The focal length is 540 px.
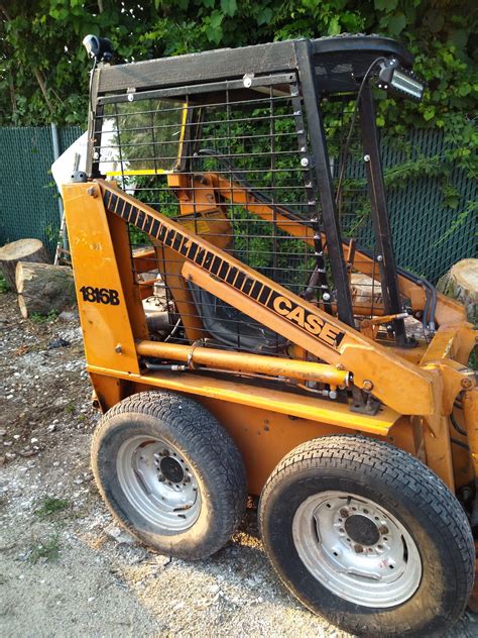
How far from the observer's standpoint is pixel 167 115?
2906mm

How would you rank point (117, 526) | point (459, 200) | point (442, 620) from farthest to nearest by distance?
point (459, 200) > point (117, 526) > point (442, 620)

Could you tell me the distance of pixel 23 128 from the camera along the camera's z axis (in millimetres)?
8680

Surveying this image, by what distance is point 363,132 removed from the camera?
273 centimetres

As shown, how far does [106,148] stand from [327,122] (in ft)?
4.43

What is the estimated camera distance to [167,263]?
2799 mm

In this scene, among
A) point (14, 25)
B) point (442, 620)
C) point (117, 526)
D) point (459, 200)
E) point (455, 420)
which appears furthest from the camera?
point (14, 25)

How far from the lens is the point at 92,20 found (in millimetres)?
7152

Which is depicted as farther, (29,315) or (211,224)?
(29,315)

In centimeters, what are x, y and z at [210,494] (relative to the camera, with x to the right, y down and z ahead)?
(-13, 80, 247)

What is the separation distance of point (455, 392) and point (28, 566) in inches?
87.5

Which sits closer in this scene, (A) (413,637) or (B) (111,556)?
(A) (413,637)

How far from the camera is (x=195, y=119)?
3154 mm

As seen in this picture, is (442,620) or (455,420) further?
(455,420)

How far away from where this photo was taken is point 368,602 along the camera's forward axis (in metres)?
2.21

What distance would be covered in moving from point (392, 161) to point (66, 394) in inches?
168

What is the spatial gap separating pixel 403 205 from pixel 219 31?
2.97m

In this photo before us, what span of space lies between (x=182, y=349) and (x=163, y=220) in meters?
0.61

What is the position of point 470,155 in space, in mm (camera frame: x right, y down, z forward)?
(2396, -1686, 5590)

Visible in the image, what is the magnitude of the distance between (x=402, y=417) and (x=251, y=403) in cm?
64

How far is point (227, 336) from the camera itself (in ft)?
9.07

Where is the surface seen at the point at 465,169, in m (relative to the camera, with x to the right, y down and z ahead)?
(2.38, -1.57, 5.67)

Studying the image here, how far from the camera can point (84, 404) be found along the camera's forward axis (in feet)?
14.1
